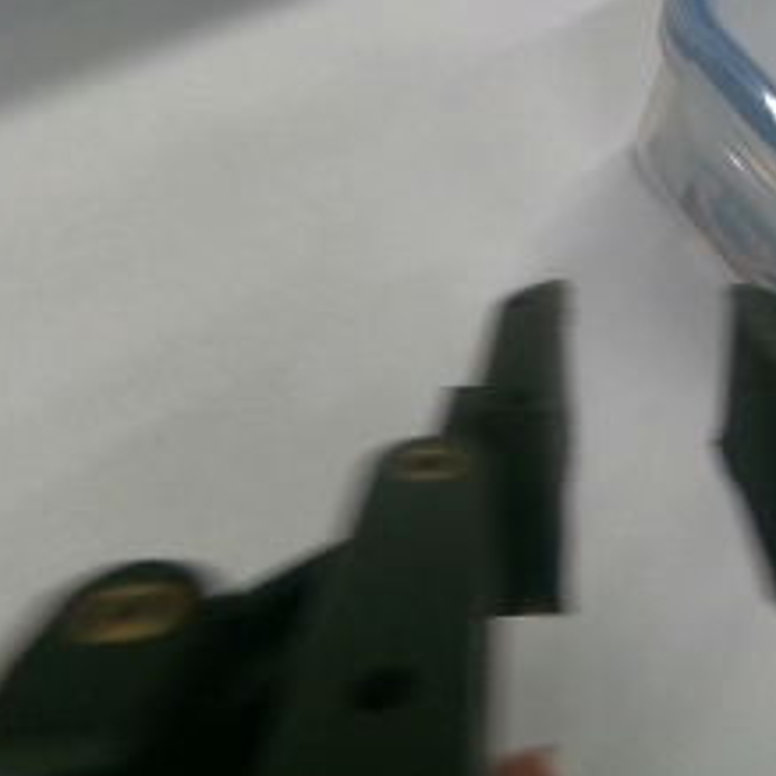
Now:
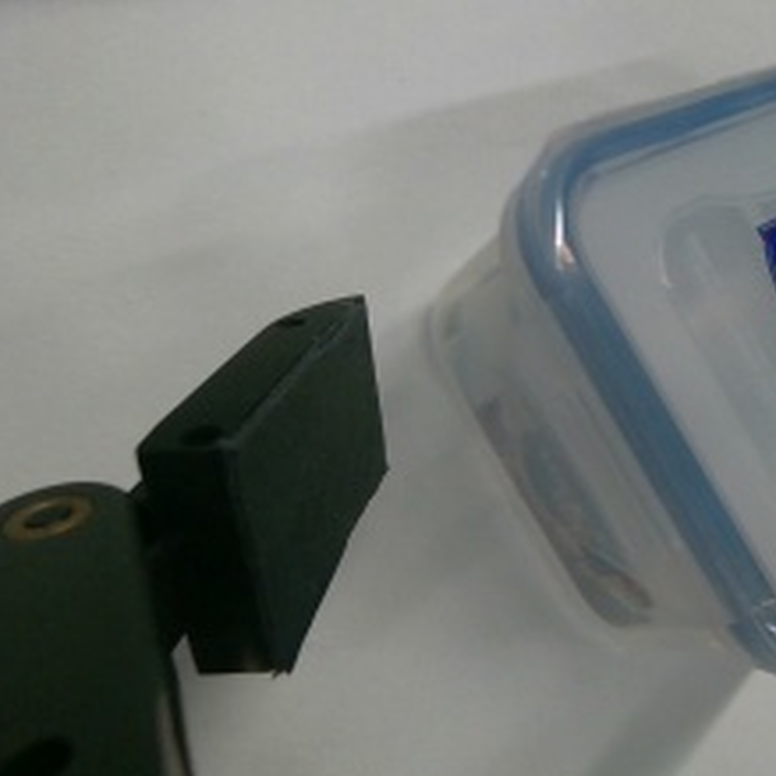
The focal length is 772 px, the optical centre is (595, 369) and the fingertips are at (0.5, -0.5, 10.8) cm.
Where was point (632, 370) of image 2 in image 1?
[771, 97]
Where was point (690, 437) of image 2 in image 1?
out of view
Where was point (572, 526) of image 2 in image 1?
[765, 263]
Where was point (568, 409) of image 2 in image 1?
[731, 150]
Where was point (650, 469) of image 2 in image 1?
out of view
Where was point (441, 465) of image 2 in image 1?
[660, 252]
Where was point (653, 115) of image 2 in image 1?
out of view
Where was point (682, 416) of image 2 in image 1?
out of view
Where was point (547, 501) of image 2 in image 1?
[744, 251]
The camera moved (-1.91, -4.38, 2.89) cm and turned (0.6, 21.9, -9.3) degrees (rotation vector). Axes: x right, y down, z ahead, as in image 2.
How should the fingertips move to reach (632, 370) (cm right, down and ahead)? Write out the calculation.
In image 1: (771, 97)
Lens distortion: small
Without the rotation = (771, 97) rotated by (-0.6, -21.9, 9.3) degrees = (513, 120)
Disparity in y = 120 - 370 = -250 px
Pixels from centre = 120 - 369 = -249 px
Depth = (focal length · move down - pixels from centre · move ahead) / disparity = (772 · (-4.38) - (-249) · 2.89) / (-250) = (-3381.36 - (-719.61)) / (-250) = -2661.75 / (-250) = 10.6 cm
Right of the camera = (x - centre x) · depth / focal length = (632 - 595) · 10.6 / 772 = 0.5 cm
Down from the camera = (y - centre y) · depth / focal length = (370 - 369) · 10.6 / 772 = 0.0 cm
From the fingertips = (right, down, depth) - fingertips = (0.5, 0.0, 10.6) - (0.5, -0.5, 10.8) = (0.0, 0.5, -0.2) cm
If I closed now, would that point be between the fingertips? yes
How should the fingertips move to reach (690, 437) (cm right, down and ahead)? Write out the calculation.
In image 1: out of view, so can't triangulate
Depth ≈ 10.8 cm
Right of the camera = (x - centre x) · depth / focal length = (690 - 595) · 10.8 / 772 = 1.3 cm
Down from the camera = (y - centre y) · depth / focal length = (437 - 369) · 10.8 / 772 = 1.0 cm
From the fingertips = (right, down, depth) - fingertips = (1.3, 1.0, 10.8) - (0.5, -0.5, 10.8) = (0.8, 1.5, 0.0) cm
If I closed now, would that point be between the fingertips? maybe
